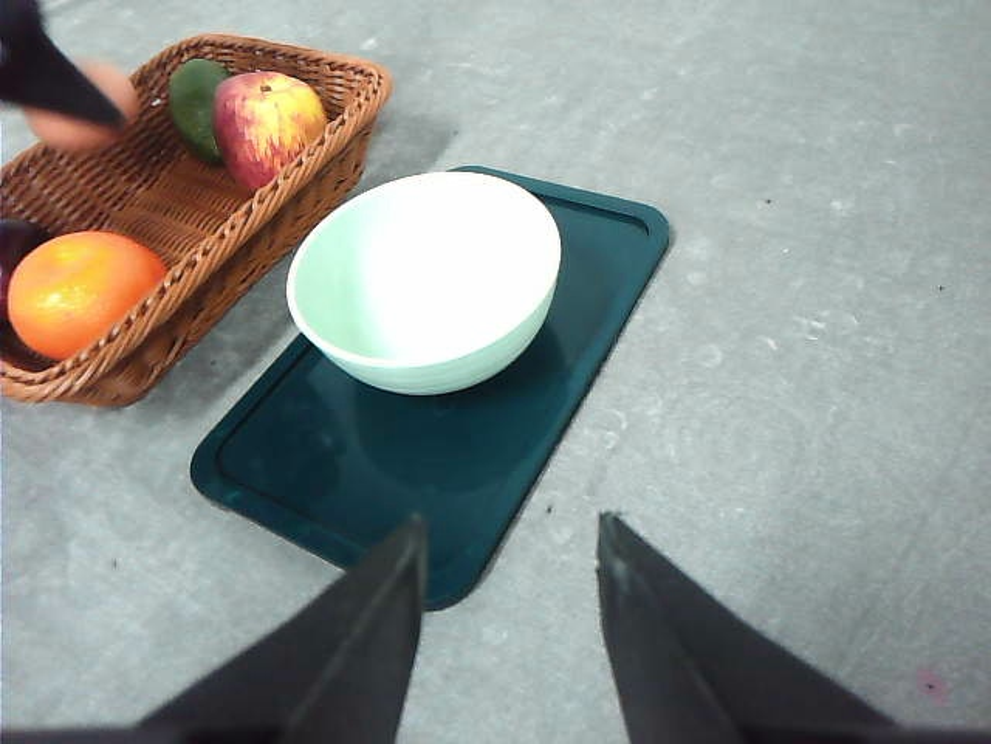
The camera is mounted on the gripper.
**What's the actual width across the bowl near (421, 285)? In millimeters, please. Just the number.**
127

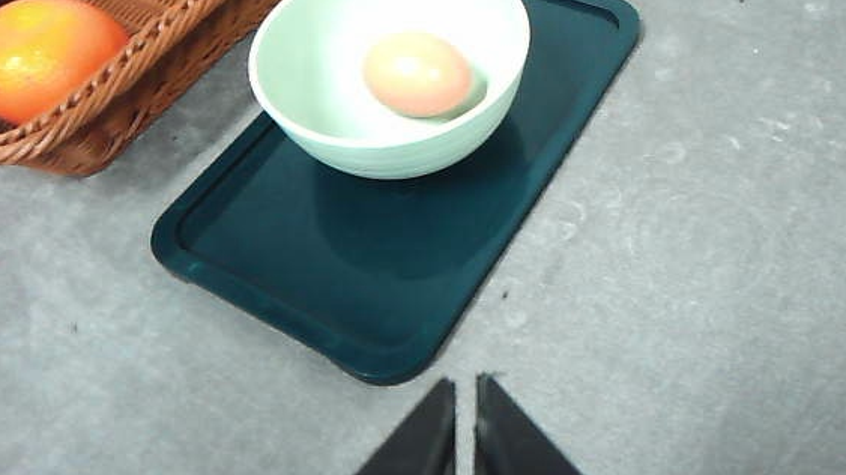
**What's the actual width across the egg? In millimeters, please. Just the number.**
56

